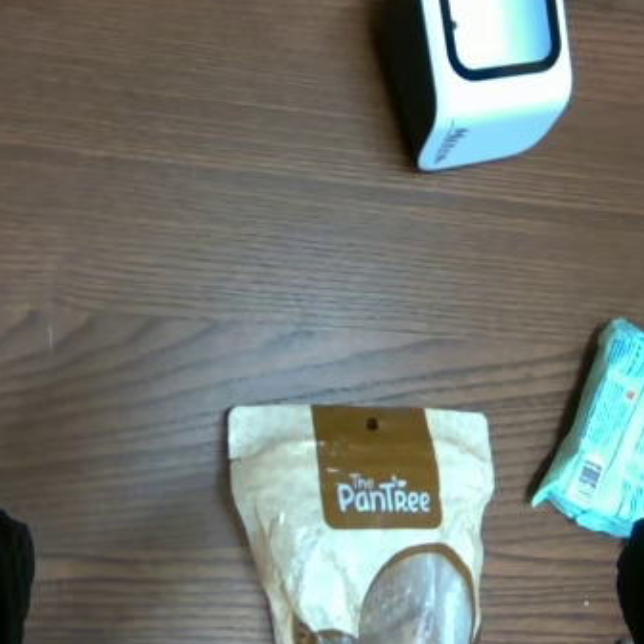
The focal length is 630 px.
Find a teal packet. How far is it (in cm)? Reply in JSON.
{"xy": [614, 474], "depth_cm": 35.9}
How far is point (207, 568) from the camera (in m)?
0.321
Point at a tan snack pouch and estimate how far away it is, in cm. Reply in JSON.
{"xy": [363, 480], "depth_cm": 31.5}
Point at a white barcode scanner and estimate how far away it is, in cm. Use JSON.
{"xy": [474, 45], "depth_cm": 33.2}
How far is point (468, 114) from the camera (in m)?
0.339
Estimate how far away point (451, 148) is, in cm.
36.6
